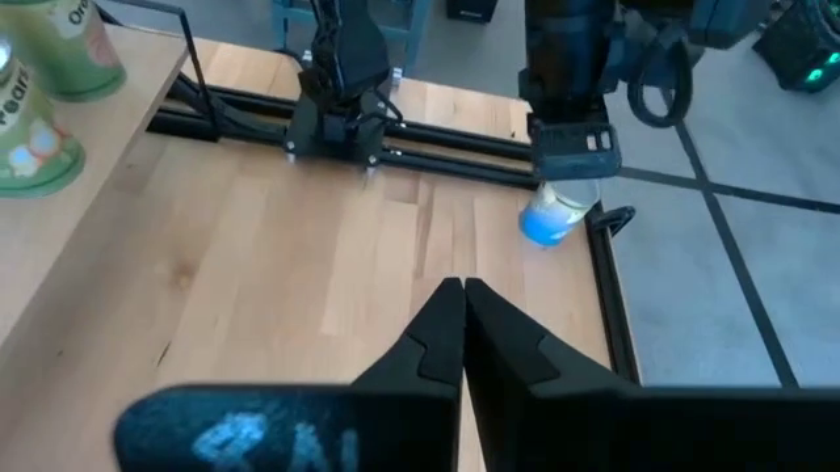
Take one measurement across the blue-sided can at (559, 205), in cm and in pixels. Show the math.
True size ≈ 6.1 cm
Edge pixels: (540, 188), (577, 222)
Size in pixels = sqrt((577 - 540)^2 + (222 - 188)^2) = 50 px
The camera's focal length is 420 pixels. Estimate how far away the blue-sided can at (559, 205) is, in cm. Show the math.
Depth = focal length * true size / size in pixels = 420 * 6.1 / 50 = 51.2 cm
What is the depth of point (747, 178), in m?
2.095
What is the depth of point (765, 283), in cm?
172.5
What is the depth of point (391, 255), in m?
0.515
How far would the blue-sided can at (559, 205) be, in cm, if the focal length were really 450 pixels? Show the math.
Depth = focal length * true size / size in pixels = 450 * 6.1 / 50 = 54.9 cm
